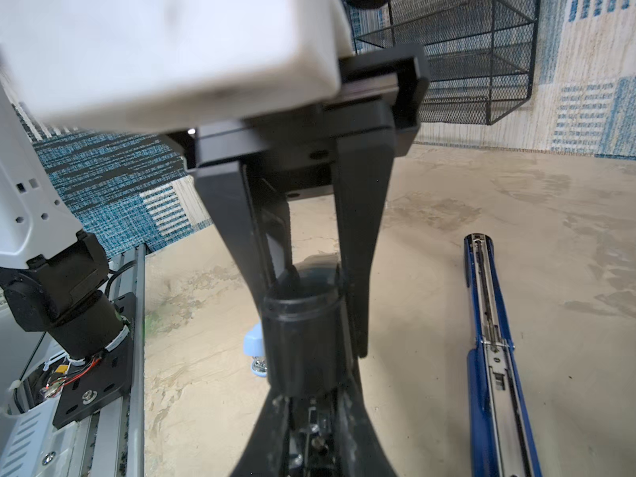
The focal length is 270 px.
camera depth of the point at 236,426	0.231 metres.
point-to-point distance the point at 378,209–the point at 81,419	0.367 metres.
estimated depth of the point at 378,209	0.092 metres.
